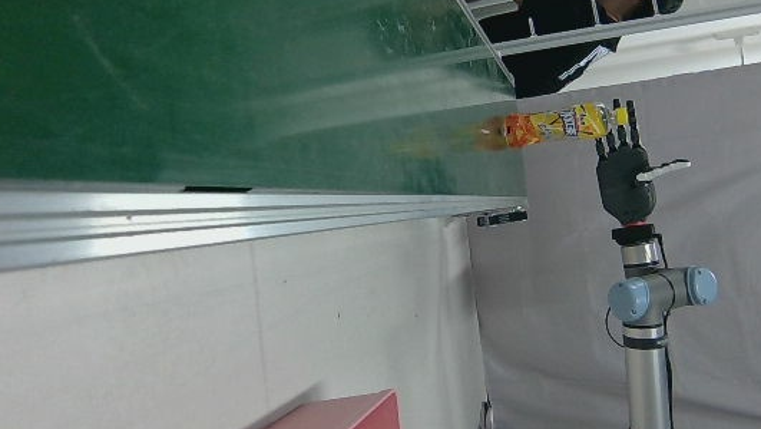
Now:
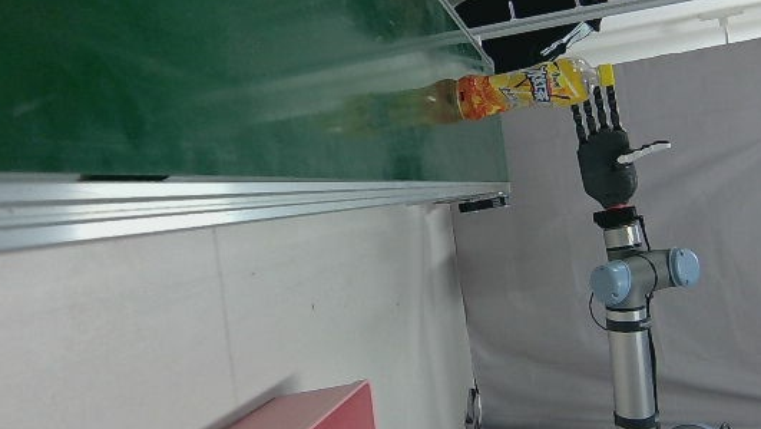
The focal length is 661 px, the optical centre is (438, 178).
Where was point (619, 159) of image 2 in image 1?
[639, 177]
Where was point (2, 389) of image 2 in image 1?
[58, 387]
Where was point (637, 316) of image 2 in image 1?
[654, 333]
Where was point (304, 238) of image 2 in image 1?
[331, 248]
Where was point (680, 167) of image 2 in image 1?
[697, 185]
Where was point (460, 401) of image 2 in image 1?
[474, 413]
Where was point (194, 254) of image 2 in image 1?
[231, 261]
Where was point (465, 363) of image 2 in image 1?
[478, 376]
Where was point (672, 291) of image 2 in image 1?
[689, 310]
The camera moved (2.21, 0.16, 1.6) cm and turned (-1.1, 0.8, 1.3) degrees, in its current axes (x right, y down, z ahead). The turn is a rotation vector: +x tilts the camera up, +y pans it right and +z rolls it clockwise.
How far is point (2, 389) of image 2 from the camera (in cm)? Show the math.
Same point in image 1: (58, 387)
Lens distortion: small
With the camera's turn undone = (58, 387) rotated by (1.1, -0.8, -1.3) degrees = (53, 383)
Disparity in x = 53 - 2 = 51 px
Pixels from centre = 53 - 438 = -385 px
Depth = (focal length * move right - pixels from centre * move ahead) / disparity = (661 * 2.21 - (-385) * 1.6) / 51 = (1460.81 - (-616)) / 51 = 2076.81 / 51 = 40.7 cm
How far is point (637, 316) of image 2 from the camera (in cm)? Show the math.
Same point in image 1: (654, 333)
Lens distortion: small
With the camera's turn undone = (654, 333) rotated by (1.1, -0.8, -1.3) degrees = (646, 314)
Disparity in x = 646 - 637 = 9 px, too small to triangulate
Depth by eye ≈ 123.2 cm
